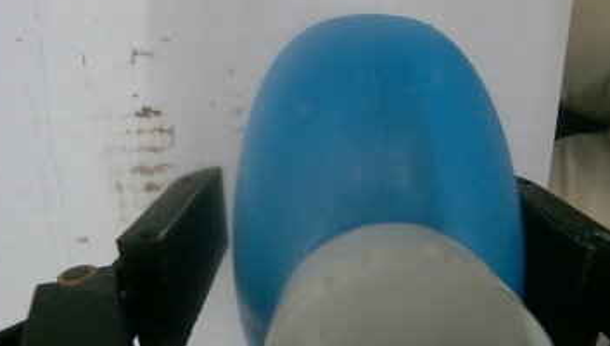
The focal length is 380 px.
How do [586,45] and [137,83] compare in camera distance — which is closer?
[137,83]

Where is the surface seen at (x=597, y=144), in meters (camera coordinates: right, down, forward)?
(0.284, -0.028, 0.356)

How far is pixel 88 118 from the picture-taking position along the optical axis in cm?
22.7

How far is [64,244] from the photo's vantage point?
0.798 feet

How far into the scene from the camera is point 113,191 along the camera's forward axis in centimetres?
23.4

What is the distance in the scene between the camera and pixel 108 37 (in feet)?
0.713

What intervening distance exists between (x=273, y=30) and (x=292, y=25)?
0.011 m

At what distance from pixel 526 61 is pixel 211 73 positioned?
6.95 inches

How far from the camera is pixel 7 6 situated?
0.218 meters

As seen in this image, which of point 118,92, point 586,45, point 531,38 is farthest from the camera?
point 586,45

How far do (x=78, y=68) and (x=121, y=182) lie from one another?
0.233 feet

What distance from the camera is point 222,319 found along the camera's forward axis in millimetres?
245

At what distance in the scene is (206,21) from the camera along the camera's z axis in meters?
0.212

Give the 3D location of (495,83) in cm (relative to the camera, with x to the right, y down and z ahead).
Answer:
(10.7, -5.0, 20.8)

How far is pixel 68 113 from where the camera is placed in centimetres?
22.7

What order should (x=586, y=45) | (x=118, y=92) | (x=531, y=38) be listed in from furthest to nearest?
(x=586, y=45), (x=118, y=92), (x=531, y=38)

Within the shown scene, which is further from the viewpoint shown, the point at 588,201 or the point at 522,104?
the point at 588,201

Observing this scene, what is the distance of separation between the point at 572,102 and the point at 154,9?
1.261 ft

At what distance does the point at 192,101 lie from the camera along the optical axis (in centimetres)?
22.1

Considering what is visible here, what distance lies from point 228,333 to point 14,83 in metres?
0.203

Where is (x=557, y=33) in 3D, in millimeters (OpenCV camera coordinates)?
(137, -76, 201)

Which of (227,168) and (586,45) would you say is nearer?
(227,168)

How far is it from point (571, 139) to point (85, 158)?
1.418ft
